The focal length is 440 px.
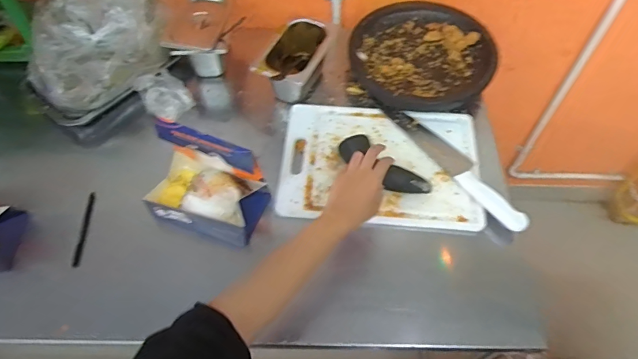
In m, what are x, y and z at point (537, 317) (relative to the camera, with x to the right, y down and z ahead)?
(0.894, 0.564, 1.789)

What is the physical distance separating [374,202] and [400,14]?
531 mm

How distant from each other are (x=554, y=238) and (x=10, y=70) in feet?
6.21

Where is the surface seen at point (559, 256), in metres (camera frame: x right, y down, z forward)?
(0.982, 0.314, 1.786)

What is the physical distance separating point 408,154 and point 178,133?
1.311 ft

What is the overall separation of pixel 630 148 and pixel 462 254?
75.8cm

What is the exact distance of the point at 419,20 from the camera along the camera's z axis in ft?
3.11

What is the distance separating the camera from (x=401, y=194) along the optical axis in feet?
2.49

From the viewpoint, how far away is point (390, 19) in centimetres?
94.7

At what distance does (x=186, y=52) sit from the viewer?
825 millimetres

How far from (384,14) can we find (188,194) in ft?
1.90

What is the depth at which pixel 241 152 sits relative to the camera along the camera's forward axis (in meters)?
0.64

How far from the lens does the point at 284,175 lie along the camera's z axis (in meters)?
0.77

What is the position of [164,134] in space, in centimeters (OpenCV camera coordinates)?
(-24.1, -7.0, 68.4)

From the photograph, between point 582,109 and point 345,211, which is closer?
point 345,211

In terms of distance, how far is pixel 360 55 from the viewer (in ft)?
2.89

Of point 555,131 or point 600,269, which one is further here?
point 600,269

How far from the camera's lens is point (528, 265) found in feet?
6.02

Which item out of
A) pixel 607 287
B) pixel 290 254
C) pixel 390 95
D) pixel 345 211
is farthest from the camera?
pixel 607 287

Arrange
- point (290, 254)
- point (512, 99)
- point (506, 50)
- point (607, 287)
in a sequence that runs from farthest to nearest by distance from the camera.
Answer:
point (607, 287) > point (512, 99) > point (506, 50) > point (290, 254)

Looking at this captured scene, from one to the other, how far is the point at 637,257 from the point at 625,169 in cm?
43.3

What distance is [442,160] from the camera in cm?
78.1

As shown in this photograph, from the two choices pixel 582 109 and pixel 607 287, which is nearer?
pixel 582 109
